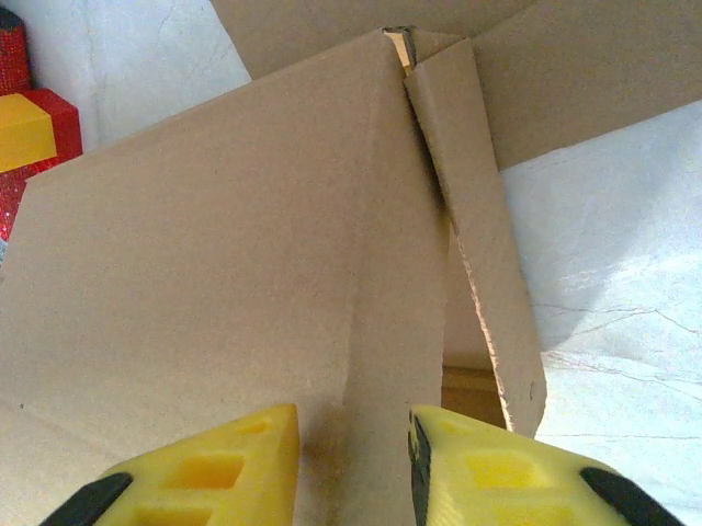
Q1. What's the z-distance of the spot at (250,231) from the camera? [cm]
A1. 13.4 centimeters

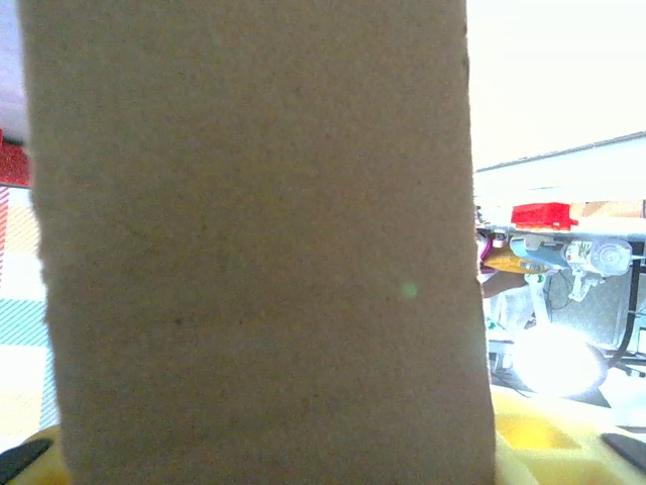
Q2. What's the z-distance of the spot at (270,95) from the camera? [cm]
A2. 5.2 centimeters

